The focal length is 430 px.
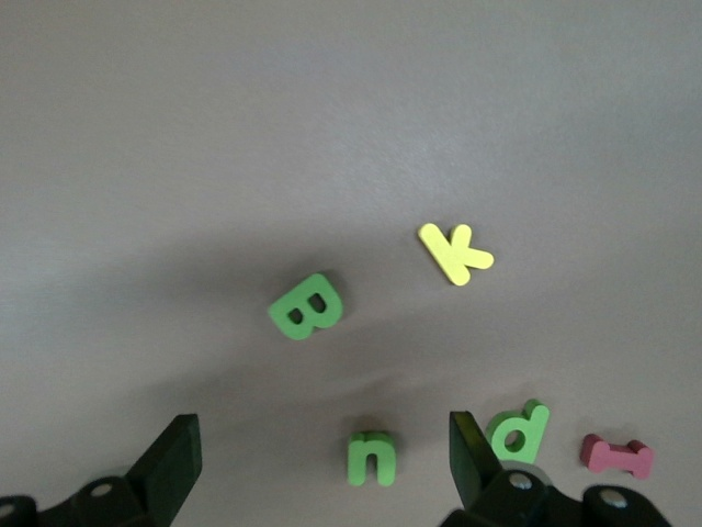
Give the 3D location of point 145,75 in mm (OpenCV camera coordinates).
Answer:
(-95, -87, 192)

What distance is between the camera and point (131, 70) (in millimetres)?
191

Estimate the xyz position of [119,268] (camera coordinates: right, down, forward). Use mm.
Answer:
(-111, 2, 200)

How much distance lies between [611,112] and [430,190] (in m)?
0.094

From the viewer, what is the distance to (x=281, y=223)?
0.657 ft

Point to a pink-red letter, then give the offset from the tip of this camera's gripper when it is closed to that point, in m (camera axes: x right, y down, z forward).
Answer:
(616,456), offset (0.143, 0.036, 0.047)

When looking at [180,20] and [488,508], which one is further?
[180,20]

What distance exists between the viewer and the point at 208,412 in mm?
208

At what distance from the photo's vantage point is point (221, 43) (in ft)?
0.628

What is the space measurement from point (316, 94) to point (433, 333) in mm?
126

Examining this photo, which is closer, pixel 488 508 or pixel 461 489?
pixel 488 508

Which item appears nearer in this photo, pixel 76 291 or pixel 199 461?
pixel 199 461

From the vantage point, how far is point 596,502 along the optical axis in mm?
95

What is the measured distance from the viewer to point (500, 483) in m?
0.104

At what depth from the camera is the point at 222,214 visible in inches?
7.83

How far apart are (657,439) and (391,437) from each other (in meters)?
0.139

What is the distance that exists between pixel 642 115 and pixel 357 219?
5.72 inches

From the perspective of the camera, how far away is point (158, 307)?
20.2 cm
